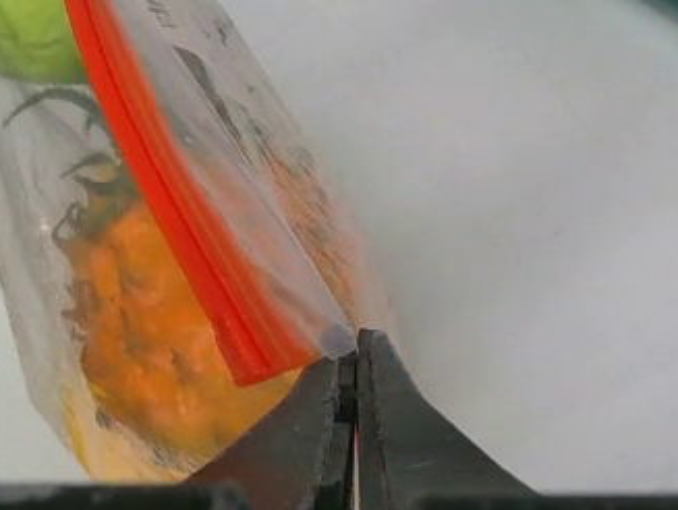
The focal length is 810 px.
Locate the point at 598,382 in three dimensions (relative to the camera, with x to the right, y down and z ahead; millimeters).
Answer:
(128, 62, 402)

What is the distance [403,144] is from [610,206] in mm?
117

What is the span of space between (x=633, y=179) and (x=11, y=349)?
333mm

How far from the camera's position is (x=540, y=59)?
0.478m

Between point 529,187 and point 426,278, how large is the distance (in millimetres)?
80

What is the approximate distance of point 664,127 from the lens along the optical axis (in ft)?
1.516

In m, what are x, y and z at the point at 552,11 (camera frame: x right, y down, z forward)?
(0.129, -0.148, 0.492)

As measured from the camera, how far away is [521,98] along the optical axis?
0.466m

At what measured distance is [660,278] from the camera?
1.394ft

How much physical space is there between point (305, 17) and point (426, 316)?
194mm

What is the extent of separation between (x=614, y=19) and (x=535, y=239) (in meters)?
0.160

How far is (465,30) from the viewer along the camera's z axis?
48.3 cm

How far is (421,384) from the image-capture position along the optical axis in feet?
1.308

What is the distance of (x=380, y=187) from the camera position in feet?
1.443

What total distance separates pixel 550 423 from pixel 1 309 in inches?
10.68

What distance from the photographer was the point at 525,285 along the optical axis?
1.382ft

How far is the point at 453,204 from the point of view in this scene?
438 millimetres

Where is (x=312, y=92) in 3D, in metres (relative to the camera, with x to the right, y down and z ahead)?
(-0.015, -0.092, 0.462)
